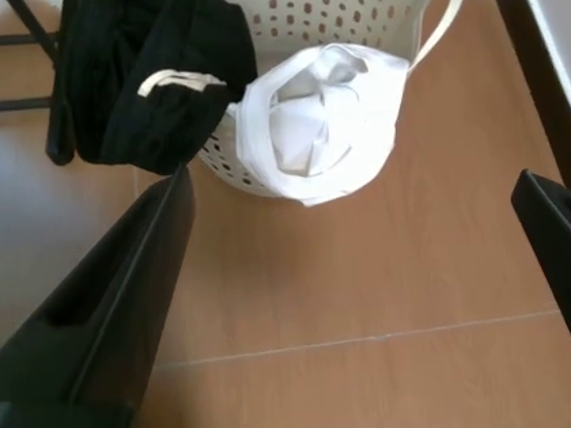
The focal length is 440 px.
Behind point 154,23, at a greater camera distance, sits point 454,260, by 298 millimeters.
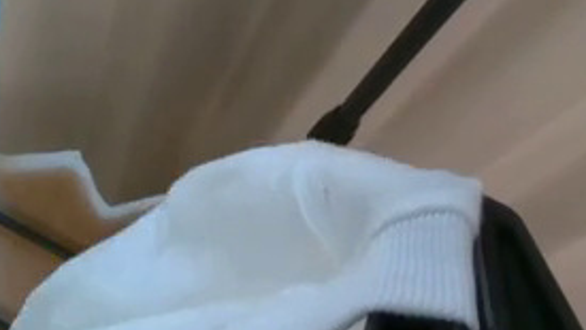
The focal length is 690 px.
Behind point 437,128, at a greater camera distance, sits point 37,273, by 375 millimeters.
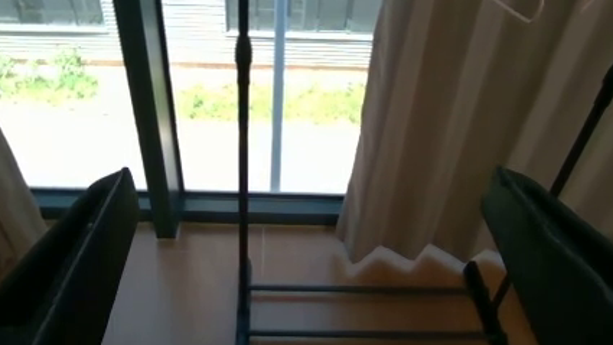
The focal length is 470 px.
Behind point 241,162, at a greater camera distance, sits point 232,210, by 608 millimeters.
